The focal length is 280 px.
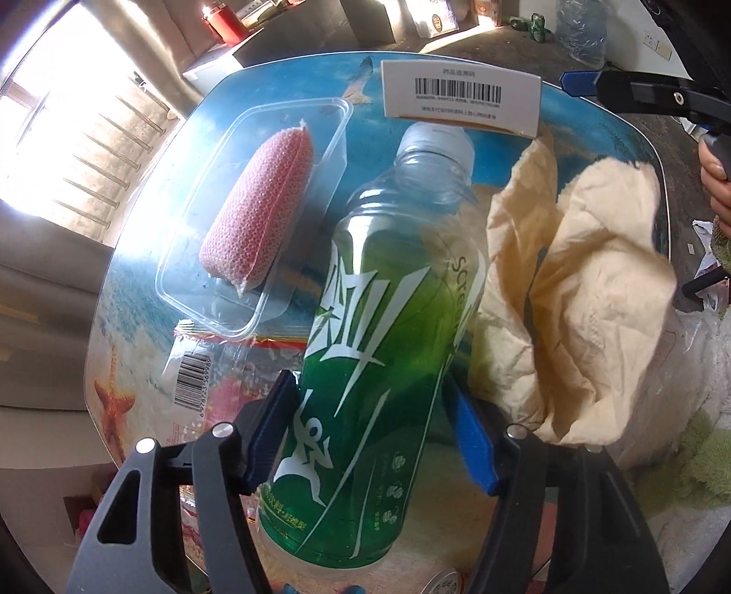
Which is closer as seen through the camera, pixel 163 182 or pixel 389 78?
pixel 389 78

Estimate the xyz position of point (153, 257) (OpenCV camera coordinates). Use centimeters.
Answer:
(-23.1, -5.6, 23.9)

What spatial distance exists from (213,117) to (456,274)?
0.376m

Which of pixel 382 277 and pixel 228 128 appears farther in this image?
pixel 228 128

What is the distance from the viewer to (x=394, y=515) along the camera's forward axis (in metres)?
0.087

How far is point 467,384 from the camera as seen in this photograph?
9.9cm

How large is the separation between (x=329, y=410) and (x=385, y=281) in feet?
0.153

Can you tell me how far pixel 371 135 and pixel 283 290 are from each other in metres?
0.136

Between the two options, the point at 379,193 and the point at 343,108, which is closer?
the point at 379,193

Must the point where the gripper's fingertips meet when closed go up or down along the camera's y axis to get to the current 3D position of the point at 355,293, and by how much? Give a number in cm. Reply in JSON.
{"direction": "up", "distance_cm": 4.0}

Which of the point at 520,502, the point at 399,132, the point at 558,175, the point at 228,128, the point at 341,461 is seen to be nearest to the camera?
the point at 520,502

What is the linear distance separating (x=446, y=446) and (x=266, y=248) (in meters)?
0.140

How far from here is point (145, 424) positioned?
0.206 metres

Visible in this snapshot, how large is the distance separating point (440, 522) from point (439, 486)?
2.7 cm

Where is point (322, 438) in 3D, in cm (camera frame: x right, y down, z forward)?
(-1.5, 4.4, 8.7)

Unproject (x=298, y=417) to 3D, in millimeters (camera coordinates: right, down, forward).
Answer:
(-24, 39, 93)

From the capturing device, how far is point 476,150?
16.4 cm

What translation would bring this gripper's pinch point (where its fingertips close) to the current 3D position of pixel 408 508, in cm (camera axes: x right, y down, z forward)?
(2.6, 8.6, 0.6)

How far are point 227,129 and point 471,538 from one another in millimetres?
436

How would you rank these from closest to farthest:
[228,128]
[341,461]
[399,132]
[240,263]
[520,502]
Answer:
[520,502]
[341,461]
[240,263]
[399,132]
[228,128]

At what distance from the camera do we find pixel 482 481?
65 millimetres

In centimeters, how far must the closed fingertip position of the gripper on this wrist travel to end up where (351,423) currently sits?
4.6

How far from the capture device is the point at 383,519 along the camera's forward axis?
8.5 centimetres

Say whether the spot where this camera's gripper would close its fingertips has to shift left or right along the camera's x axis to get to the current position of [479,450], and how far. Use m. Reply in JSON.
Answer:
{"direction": "right", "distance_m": 0.035}

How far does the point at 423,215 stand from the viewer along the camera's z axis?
95mm

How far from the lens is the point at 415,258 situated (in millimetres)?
92

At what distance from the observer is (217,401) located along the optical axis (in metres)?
0.155
